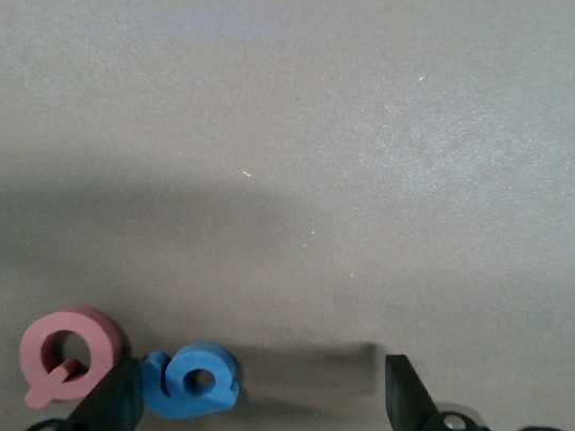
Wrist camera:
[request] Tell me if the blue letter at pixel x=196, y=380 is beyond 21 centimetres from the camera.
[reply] no
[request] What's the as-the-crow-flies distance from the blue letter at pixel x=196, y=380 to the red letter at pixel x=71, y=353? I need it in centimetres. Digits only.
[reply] 5
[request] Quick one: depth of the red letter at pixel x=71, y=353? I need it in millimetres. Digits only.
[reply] 153
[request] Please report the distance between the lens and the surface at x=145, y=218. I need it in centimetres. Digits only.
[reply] 15
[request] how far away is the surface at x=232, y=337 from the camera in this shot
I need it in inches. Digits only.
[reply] 6
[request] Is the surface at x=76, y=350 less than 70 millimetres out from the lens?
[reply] no
